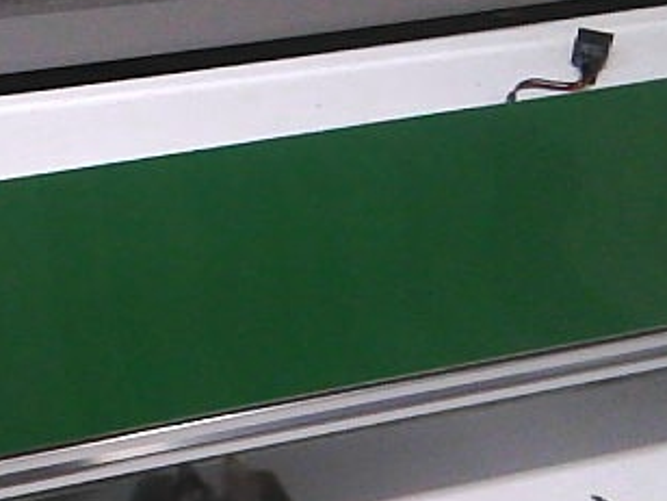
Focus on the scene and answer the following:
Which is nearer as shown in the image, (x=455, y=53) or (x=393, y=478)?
(x=393, y=478)

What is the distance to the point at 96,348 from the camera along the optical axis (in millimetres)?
378

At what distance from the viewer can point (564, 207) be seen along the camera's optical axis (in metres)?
0.457

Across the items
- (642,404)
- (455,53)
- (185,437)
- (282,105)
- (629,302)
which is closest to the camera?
(185,437)

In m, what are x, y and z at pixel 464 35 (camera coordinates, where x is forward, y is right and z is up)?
(0.697, 0.081, 0.135)

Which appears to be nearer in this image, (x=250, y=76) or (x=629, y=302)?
(x=629, y=302)

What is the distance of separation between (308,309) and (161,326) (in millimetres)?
56

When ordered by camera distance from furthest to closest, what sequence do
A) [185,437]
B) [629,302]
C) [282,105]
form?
[282,105] → [629,302] → [185,437]

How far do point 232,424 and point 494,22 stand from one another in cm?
43.6

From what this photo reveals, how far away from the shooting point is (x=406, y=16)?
69.1cm

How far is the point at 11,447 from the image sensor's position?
341mm

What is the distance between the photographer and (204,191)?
0.449 meters

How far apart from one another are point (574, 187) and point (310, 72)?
23.5cm

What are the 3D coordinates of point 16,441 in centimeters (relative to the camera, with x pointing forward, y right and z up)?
(34.3, -10.6, -6.4)

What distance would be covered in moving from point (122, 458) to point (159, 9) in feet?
1.131

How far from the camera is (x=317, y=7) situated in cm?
66.2

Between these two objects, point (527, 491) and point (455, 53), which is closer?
point (527, 491)

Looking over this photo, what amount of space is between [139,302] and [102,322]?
0.017 meters

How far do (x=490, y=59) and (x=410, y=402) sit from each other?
34.6cm

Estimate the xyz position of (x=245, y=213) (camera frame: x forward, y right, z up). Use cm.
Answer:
(44.0, -3.6, 1.5)

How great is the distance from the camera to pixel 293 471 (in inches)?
16.95

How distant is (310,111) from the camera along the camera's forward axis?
2.043 ft

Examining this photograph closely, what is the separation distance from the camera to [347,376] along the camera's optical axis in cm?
37.8
